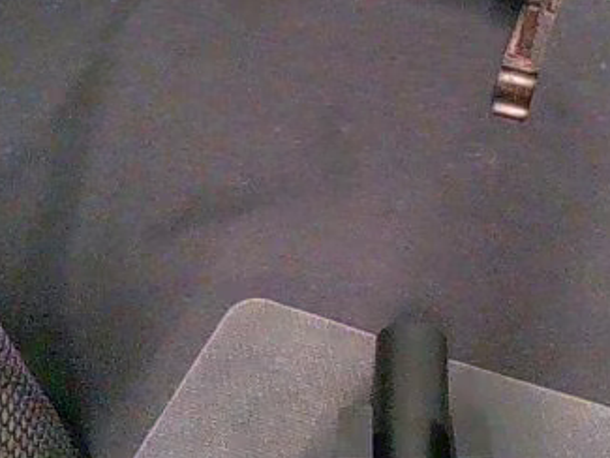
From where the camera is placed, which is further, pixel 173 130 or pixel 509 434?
pixel 173 130

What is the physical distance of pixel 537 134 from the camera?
0.878 ft

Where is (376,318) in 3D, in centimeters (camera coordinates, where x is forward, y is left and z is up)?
(21.8, -2.1, -2.6)

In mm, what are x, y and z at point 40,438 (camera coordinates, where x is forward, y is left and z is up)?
(166, 56, -45)

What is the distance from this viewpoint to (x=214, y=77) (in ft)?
0.982

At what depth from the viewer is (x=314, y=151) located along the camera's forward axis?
0.268 metres

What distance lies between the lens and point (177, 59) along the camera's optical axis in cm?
30.9

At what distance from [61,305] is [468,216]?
130mm

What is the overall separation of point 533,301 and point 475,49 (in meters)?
0.130

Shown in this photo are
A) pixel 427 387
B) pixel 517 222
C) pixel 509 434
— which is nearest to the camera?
pixel 427 387

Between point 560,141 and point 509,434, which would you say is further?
point 560,141

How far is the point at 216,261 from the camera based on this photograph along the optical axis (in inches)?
9.31

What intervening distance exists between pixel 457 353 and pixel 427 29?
163mm

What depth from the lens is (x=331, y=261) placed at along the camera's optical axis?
9.19 inches

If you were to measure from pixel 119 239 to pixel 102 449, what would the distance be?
2.84 inches

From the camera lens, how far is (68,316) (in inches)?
8.92

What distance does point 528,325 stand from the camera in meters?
0.213

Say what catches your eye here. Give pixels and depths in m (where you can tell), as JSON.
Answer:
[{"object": "matt black cloth table", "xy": [252, 158], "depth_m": 0.267}, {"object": "smooth black plastic water-based marker", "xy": [413, 391]}]
